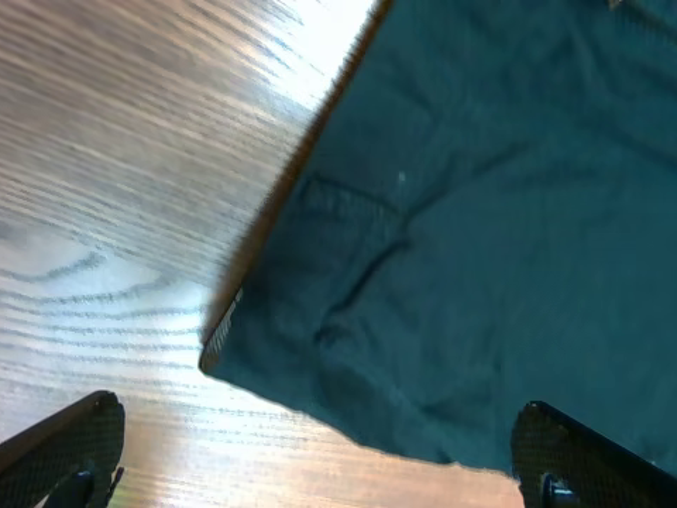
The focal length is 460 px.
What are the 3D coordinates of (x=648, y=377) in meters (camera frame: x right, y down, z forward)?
(0.184, 0.074, 0.277)

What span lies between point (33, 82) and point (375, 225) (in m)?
0.14

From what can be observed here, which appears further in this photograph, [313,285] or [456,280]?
[456,280]

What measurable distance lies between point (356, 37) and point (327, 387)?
0.15m

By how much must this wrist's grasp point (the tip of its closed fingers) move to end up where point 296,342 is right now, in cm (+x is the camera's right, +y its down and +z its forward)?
(-1.4, 0.5, 11.0)

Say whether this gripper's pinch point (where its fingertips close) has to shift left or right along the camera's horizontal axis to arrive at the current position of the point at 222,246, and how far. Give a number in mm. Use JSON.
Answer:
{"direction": "left", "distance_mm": 47}

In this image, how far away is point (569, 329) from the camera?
0.25 metres

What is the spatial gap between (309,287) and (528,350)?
129mm

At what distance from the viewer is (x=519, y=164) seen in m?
0.21

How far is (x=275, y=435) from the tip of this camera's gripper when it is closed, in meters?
0.18

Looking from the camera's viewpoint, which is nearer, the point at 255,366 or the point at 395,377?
the point at 255,366

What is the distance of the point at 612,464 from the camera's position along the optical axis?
6.7 centimetres

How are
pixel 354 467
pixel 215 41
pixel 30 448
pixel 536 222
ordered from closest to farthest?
1. pixel 30 448
2. pixel 215 41
3. pixel 536 222
4. pixel 354 467

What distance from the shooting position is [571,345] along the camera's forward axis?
25.6 cm

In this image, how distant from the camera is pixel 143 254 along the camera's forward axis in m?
0.20

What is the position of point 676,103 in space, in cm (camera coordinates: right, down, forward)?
(15.2, -6.7, 20.9)

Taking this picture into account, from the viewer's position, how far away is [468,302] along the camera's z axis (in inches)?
9.03

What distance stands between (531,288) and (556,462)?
0.552 ft

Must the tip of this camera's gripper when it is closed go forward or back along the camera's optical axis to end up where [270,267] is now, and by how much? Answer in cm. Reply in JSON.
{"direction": "forward", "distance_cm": 10.0}

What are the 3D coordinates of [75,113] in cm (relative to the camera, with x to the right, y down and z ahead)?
(-9.8, -5.2, 16.6)

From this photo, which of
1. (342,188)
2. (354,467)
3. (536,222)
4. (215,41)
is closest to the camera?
(215,41)

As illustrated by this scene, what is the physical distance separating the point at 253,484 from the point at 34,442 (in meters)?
0.23

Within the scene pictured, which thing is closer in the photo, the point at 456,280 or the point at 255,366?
the point at 255,366

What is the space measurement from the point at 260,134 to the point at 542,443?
145 mm

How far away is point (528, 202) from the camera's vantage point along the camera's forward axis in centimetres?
21.7

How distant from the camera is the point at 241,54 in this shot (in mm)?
168

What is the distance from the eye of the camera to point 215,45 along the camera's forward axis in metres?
0.17
